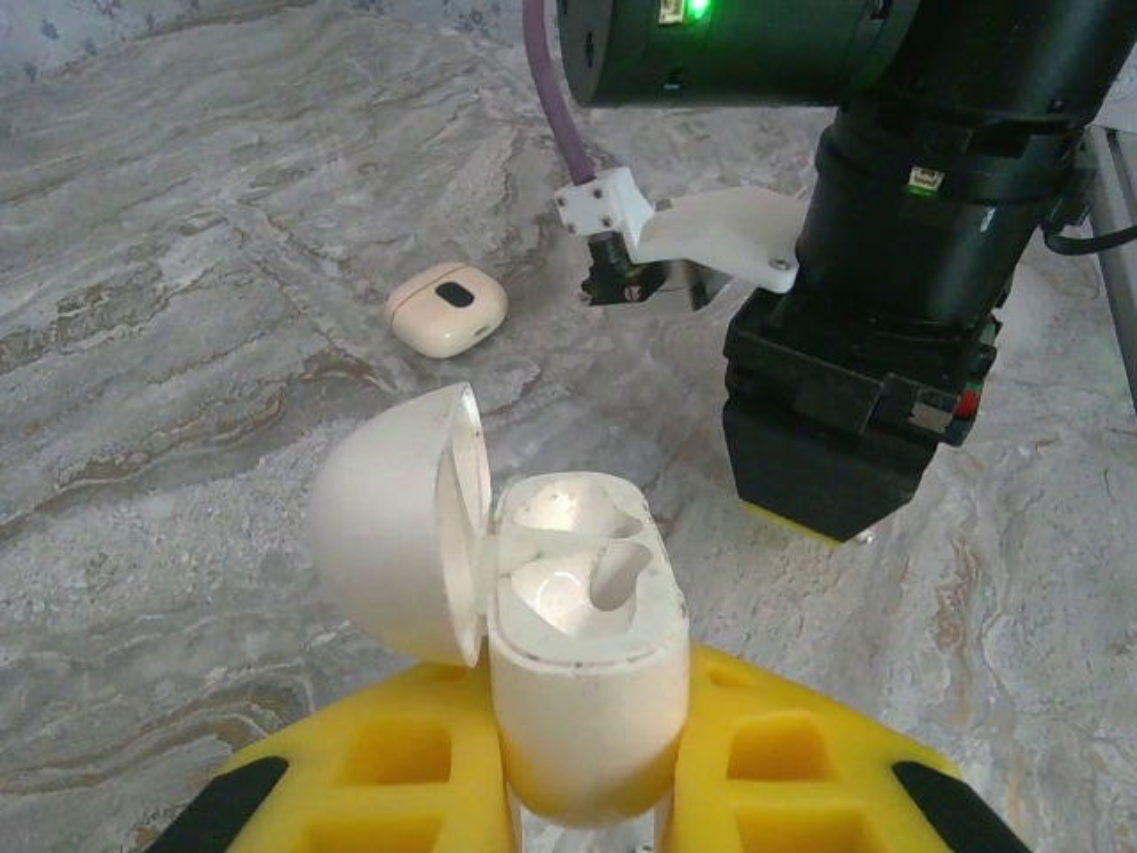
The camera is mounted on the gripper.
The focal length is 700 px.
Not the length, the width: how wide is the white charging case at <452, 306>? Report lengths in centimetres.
5.2 centimetres.
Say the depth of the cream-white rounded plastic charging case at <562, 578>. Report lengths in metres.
0.068 metres.
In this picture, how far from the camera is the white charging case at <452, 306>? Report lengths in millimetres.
311 millimetres.
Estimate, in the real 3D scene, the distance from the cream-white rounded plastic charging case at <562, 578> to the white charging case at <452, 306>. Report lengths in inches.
10.1 inches.
